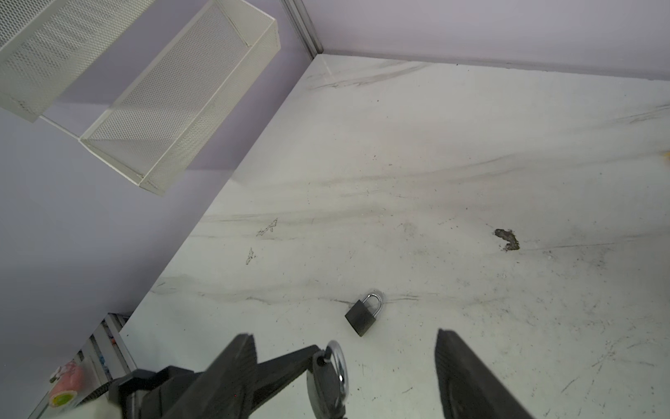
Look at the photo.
Guess how far the tape roll at (64,380) is from the lens.
Answer: 0.501 m
Estimate, in the real 3D scene, the distance from the spot at pixel (514,261) to the tape roll at (64,380).
Answer: 0.720 m
Can you tell how far the held padlock at (325,389) is from the camera?
Answer: 0.157 m
Give me the direct distance from the held padlock at (325,389) to the spot at pixel (428,405).
Answer: 0.217 m
Could you estimate how far the spot at pixel (205,235) is from the camera?
Answer: 0.566 m
How much is the distance from the spot at pixel (205,235) to the spot at pixel (194,216)?
Answer: 0.089 m
The spot at pixel (479,322) from the spot at pixel (398,343), distance?
Answer: 0.096 m
Can you tell how far the spot at pixel (194,216) is from the camera?
Answer: 0.628 m
